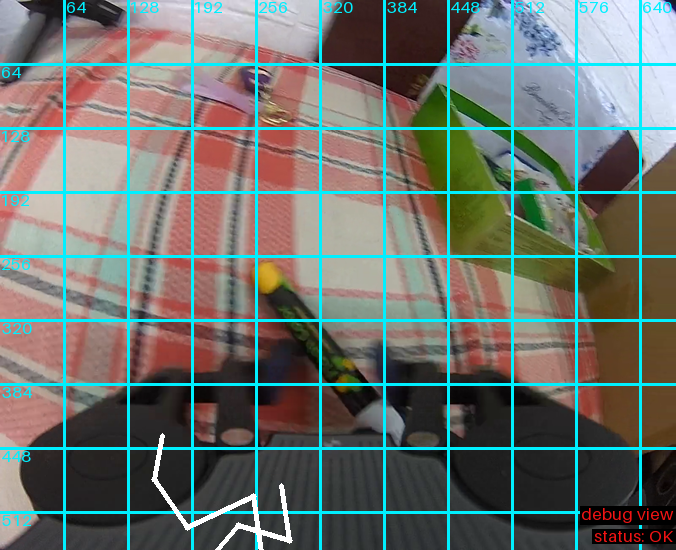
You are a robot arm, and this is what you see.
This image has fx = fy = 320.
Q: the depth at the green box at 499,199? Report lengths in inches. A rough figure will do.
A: 8
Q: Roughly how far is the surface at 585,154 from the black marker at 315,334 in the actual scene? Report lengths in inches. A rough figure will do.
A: 28
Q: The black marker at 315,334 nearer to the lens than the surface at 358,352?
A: Yes
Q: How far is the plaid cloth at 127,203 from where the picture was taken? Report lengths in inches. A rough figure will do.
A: 6
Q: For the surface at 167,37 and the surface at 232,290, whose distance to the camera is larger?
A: surface at 167,37
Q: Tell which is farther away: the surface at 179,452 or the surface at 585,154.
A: surface at 585,154
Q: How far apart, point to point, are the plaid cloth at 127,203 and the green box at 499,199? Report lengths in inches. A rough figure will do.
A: 10
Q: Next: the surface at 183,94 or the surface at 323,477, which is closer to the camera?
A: surface at 323,477
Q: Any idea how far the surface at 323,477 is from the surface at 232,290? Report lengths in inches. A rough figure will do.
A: 5
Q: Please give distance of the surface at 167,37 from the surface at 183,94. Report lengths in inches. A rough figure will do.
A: 6
